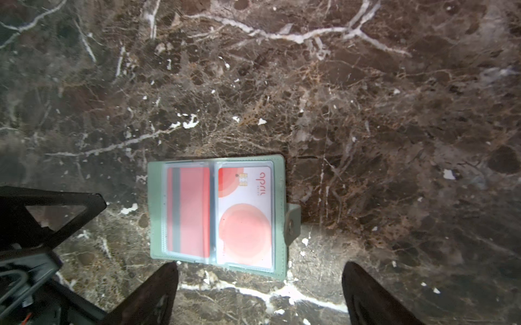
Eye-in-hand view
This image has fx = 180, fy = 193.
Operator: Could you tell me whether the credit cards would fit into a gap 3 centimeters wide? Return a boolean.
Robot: false
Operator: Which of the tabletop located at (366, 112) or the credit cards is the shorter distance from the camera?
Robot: The tabletop and the credit cards differ in depth, and the closer of them is the tabletop.
